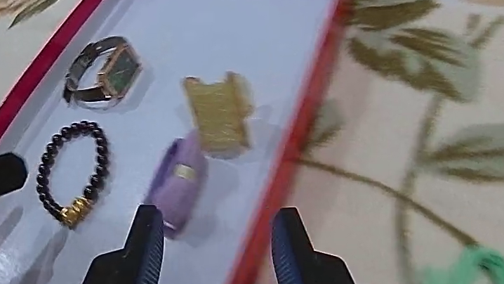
[request] With the gripper fingers opening to 2 centimeters, is the yellow hair clip located at x=220, y=117 narrow enough to fit between them?
[reply] no
[request] What horizontal direction, left or right, takes the watch located at x=106, y=74 to the yellow hair clip located at x=220, y=117 in this picture?
[reply] right
[request] For moving the yellow hair clip located at x=220, y=117 to the watch located at x=106, y=74, state the direction in the image: up or down.
[reply] up
